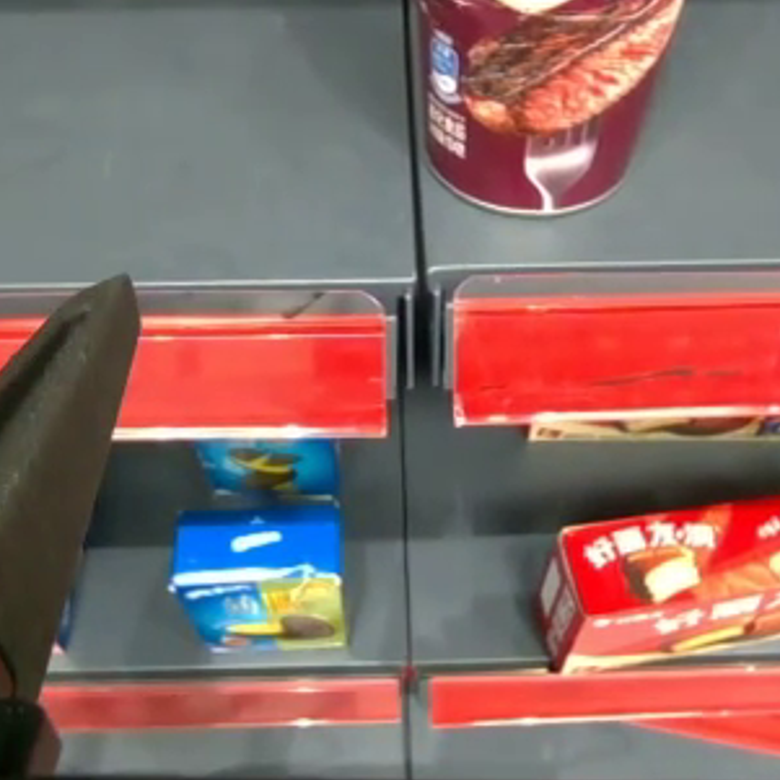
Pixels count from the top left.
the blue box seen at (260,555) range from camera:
489 mm
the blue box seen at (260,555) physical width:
96 mm
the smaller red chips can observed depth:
496 mm
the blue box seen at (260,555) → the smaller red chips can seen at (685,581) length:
249 mm
